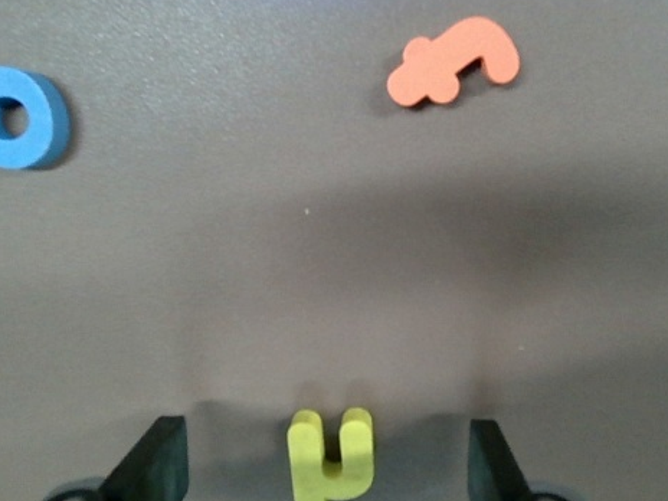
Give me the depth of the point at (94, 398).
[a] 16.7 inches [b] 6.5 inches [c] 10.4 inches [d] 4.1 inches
[b] 6.5 inches
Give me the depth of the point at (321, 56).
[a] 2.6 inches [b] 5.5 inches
[b] 5.5 inches
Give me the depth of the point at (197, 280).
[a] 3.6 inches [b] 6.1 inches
[b] 6.1 inches
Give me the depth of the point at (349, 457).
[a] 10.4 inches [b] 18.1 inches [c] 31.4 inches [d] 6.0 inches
[d] 6.0 inches
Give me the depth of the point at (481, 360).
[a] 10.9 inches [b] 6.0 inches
[b] 6.0 inches
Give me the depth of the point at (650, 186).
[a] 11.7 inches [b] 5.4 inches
[b] 5.4 inches
